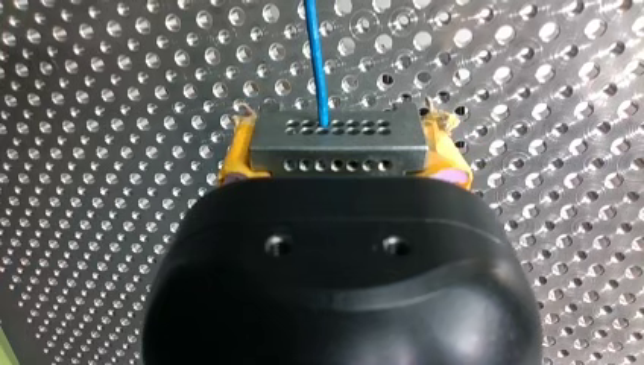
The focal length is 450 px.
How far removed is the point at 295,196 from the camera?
0.090 meters

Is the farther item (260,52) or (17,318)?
(17,318)

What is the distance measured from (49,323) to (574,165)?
459 millimetres

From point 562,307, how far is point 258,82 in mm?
237

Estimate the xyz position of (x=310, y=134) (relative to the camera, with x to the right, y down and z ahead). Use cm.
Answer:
(-0.3, -1.4, 12.4)

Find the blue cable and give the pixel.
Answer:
(316, 61)

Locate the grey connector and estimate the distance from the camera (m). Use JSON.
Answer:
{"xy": [339, 140], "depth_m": 0.121}

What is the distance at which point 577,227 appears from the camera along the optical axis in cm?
26.4

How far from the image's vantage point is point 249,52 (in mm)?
263

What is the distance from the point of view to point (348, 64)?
25.2cm

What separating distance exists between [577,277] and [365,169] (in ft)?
0.729

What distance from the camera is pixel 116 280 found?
15.01 inches

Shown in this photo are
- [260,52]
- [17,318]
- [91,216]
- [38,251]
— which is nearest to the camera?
[260,52]

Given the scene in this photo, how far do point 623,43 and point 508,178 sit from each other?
0.086 metres

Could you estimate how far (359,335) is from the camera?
6.7 centimetres

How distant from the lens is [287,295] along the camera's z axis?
71 mm

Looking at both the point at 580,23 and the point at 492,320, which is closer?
the point at 492,320

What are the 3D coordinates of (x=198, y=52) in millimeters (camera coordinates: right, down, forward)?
(-73, -80, 270)

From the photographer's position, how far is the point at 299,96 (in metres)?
0.268
